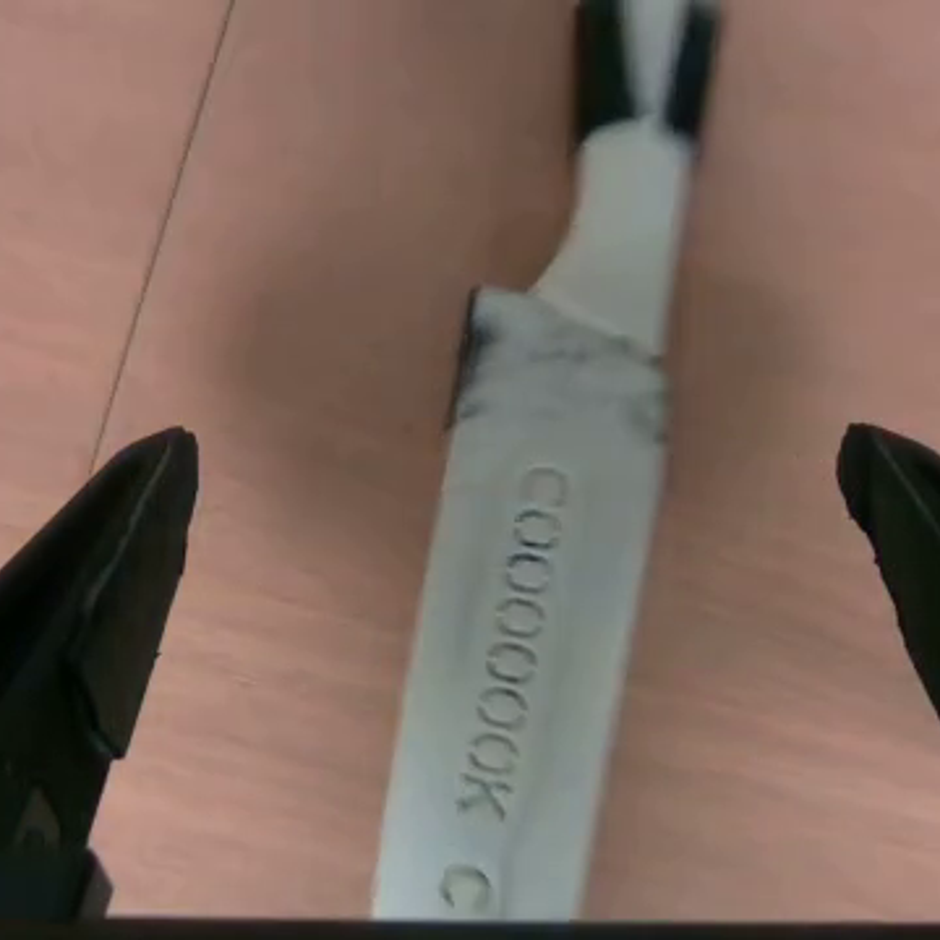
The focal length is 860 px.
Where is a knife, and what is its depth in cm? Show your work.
Pixel: (549, 651)
Endpoints: (450, 445), (661, 480)
Size in pixels = sqrt((661 - 450)**2 + (480 - 445)**2) = 214 px
Physical size ~ 4.6 cm
Distance = focal length * physical size / size in pixels = 860 * 4.6 / 214 = 18.5 cm
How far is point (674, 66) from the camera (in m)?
0.195
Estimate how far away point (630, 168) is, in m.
0.190
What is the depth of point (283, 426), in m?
0.198
